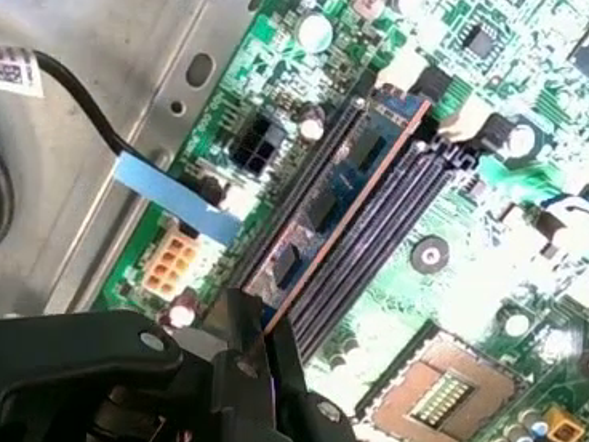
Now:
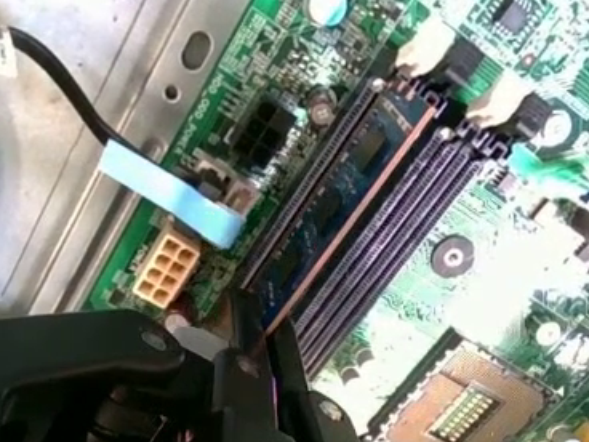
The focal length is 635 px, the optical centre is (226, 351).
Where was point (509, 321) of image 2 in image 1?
[482, 313]
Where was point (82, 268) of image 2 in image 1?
[95, 263]
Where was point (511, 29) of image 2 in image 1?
[479, 54]
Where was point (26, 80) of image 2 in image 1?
[49, 98]
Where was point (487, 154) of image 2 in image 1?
[457, 165]
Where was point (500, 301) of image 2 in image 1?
[473, 296]
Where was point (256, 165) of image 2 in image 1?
[253, 173]
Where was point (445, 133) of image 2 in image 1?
[421, 146]
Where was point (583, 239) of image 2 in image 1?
[547, 240]
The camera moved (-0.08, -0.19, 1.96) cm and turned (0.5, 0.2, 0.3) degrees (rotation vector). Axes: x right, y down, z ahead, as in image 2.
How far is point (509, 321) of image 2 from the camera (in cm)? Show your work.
Same point in image 1: (482, 313)
Lens distortion: small
Corrected for the turn = (482, 313) rotated by (-0.5, -0.2, -0.3) degrees = (479, 317)
Shift in x = 479 − 509 = -30 px
Pixels from centre = 479 − 226 = 253 px
Depth = (focal length × move right − pixels from centre × move ahead) ÷ shift = (635 × (-0.08) − 253 × 1.96) ÷ (-30) = (-50.8 − 495.88) ÷ (-30) = -546.68 ÷ (-30) = 18.2 cm
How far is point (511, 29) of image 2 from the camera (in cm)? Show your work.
Same point in image 1: (479, 54)
Lens distortion: small
Corrected for the turn = (479, 54) rotated by (-0.5, -0.2, -0.3) degrees = (474, 60)
Shift in x = 474 − 511 = -37 px
Pixels from centre = 474 − 226 = 248 px
Depth = (focal length × move right − pixels from centre × move ahead) ÷ shift = (635 × (-0.08) − 248 × 1.96) ÷ (-37) = (-50.8 − 486.08) ÷ (-37) = -536.88 ÷ (-37) = 14.5 cm
